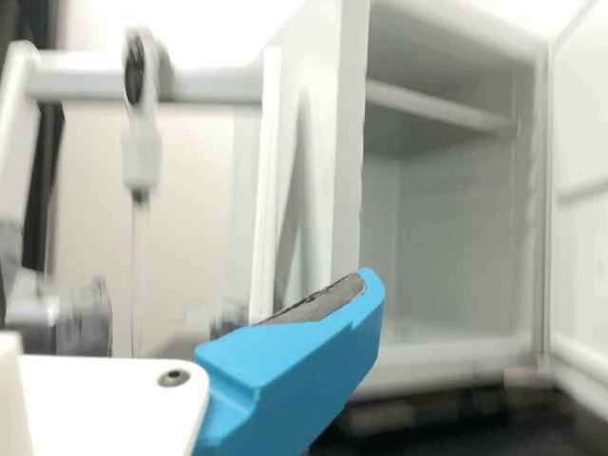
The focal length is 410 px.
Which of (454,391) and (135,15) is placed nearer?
(454,391)

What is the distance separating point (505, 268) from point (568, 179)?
0.143 m

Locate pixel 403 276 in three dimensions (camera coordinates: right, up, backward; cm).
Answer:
(17.3, -9.0, -75.1)

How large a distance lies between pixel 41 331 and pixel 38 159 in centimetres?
91.8

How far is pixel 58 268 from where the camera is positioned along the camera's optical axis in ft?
3.795

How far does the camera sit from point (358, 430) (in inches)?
14.40

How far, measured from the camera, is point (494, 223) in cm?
59.2

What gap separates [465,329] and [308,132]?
0.353 m

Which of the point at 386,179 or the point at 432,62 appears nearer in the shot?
the point at 432,62

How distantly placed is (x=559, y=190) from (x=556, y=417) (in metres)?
0.262

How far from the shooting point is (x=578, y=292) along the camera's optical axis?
18.02 inches

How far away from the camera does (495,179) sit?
1.945 feet

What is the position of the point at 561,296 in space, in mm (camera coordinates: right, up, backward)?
(298, -82, -492)

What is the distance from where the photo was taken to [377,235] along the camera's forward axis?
2.494ft

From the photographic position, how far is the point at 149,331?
114.8 cm

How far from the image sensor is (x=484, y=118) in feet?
1.794

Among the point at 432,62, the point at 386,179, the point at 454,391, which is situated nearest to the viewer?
the point at 454,391

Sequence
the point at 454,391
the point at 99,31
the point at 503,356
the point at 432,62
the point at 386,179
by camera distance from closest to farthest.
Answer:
the point at 454,391 → the point at 503,356 → the point at 432,62 → the point at 386,179 → the point at 99,31

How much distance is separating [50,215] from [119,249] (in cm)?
21.3

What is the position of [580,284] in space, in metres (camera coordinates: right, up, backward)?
(0.294, -0.061, -0.452)

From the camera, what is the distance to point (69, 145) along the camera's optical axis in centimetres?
117.5

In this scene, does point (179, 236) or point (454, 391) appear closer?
point (454, 391)

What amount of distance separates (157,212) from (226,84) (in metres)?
0.829
